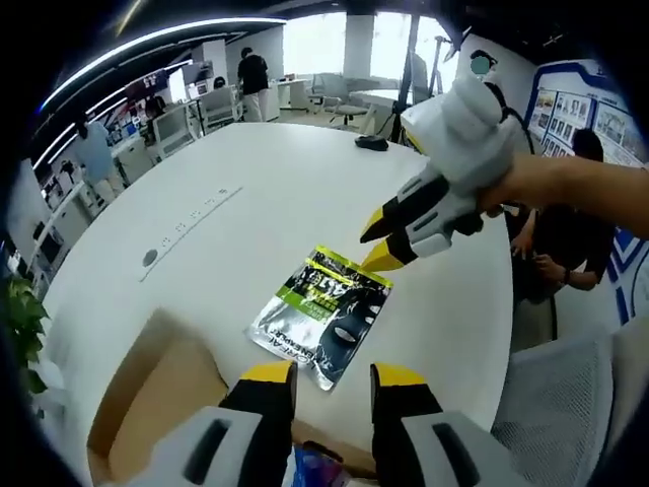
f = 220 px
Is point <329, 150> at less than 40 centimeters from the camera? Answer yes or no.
No.
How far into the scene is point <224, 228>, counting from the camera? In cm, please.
33.4 centimeters.
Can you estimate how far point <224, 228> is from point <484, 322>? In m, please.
0.439 meters.
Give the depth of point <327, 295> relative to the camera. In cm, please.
26.2 centimeters.
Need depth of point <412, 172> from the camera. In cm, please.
47.1 centimeters.
